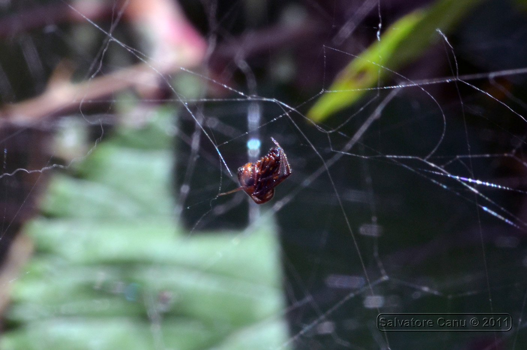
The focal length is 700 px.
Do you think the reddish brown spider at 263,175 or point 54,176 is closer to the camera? The reddish brown spider at 263,175.
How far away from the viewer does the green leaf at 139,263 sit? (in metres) 0.073 metres.
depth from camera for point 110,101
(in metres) 0.076 metres.
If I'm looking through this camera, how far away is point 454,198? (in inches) 2.7 inches.
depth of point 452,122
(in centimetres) 7.0 centimetres.
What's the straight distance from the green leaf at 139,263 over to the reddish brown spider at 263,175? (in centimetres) 2.4 centimetres.
